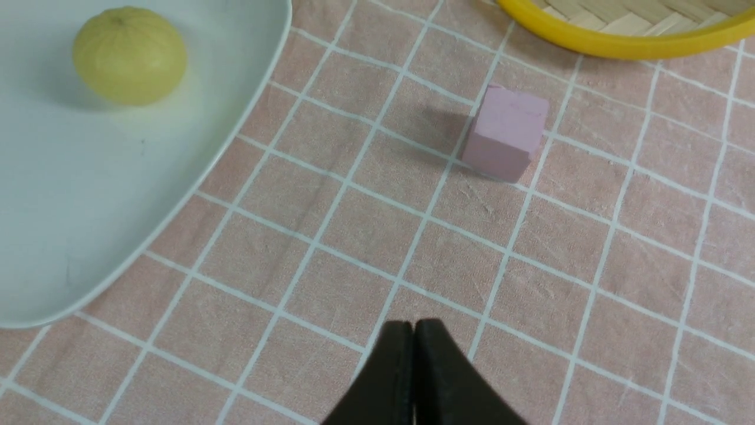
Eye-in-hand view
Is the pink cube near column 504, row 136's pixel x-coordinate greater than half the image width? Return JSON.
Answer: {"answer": "yes"}
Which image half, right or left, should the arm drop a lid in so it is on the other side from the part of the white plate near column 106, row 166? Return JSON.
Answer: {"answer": "right"}
